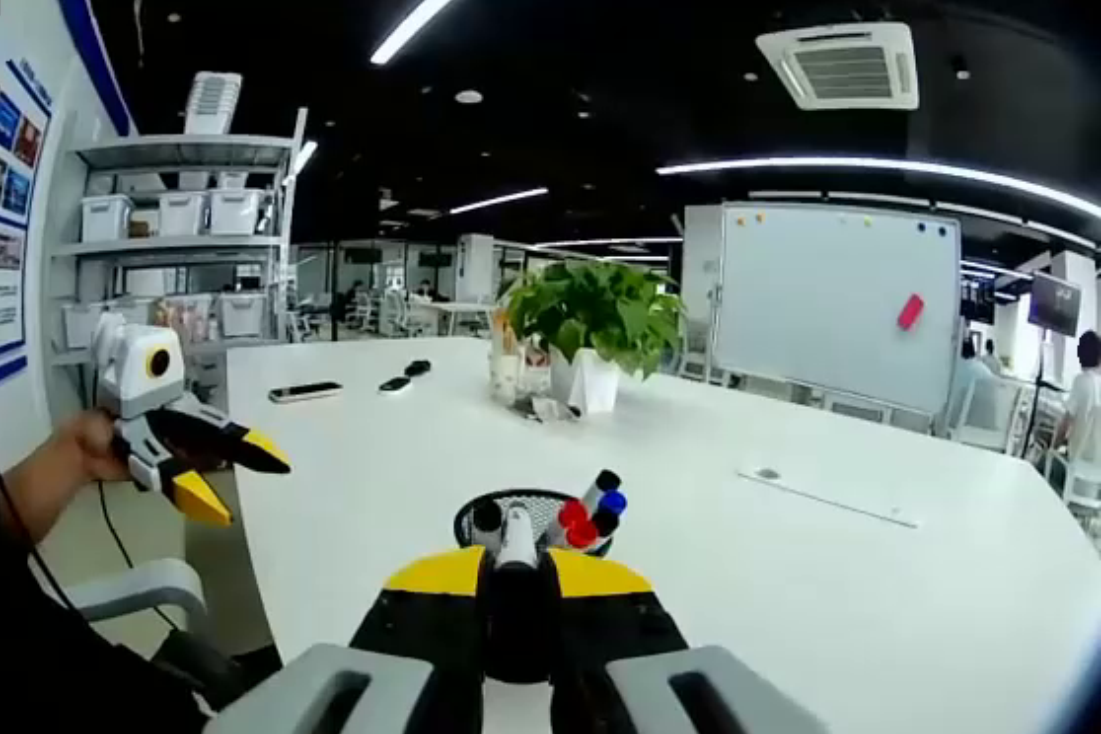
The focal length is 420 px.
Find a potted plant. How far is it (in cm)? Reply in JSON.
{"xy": [602, 316], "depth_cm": 71.5}
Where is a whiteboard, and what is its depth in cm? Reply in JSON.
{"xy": [817, 281], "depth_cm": 102.3}
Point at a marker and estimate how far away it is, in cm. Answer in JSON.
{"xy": [608, 482], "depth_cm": 22.0}
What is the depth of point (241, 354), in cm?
132.2
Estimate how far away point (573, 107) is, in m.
3.080
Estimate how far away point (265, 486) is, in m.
0.417
